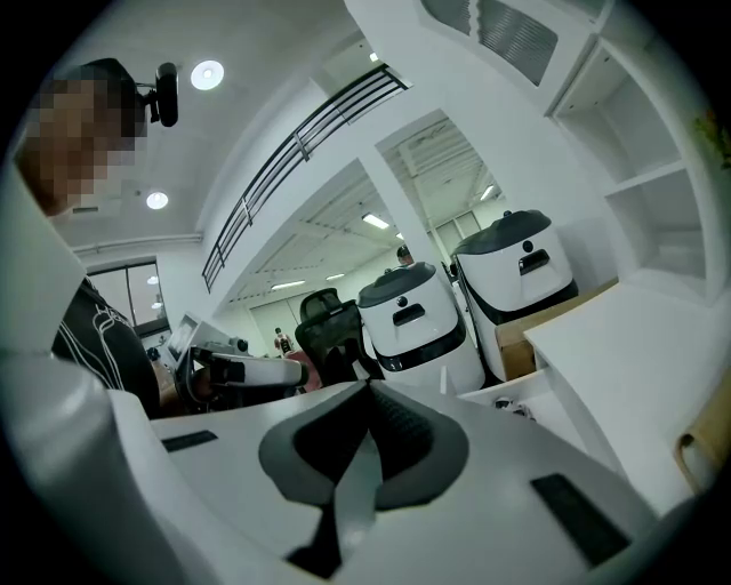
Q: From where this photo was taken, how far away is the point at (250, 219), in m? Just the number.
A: 2.593
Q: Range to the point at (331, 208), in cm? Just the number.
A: 269.3
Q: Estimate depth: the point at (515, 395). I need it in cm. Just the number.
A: 36.1
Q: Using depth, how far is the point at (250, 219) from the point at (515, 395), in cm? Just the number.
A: 372.1
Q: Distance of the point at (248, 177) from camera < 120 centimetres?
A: No
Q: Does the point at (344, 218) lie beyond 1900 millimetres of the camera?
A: Yes
